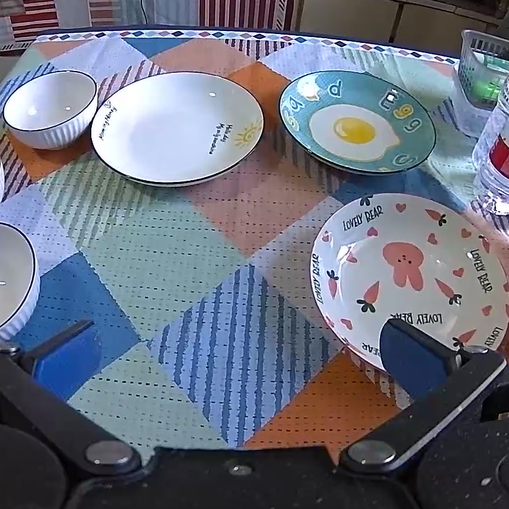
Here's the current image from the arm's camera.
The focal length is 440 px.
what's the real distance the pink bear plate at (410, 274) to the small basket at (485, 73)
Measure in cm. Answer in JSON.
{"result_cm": 29.3}
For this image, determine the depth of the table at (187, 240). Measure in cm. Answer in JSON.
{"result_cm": 43.6}
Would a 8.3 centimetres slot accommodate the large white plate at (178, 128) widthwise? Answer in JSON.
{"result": false}
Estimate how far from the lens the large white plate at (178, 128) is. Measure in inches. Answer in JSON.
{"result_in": 20.4}
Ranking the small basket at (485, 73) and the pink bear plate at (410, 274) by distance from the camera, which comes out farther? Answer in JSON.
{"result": "small basket"}
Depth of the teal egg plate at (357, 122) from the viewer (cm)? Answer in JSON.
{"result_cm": 55.3}
